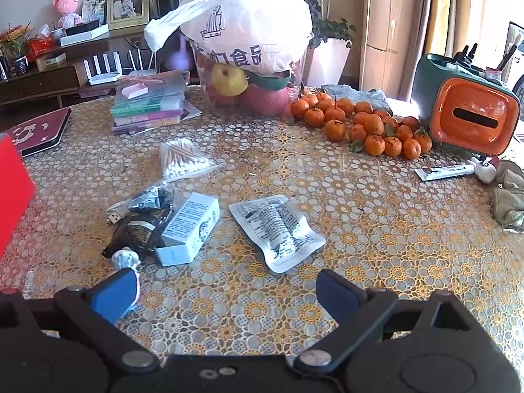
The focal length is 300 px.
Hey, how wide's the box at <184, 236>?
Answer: approximately 1.6 inches
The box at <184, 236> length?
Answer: approximately 3.5 inches
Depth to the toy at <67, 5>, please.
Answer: approximately 61.8 inches
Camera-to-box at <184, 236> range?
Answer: approximately 11.4 inches
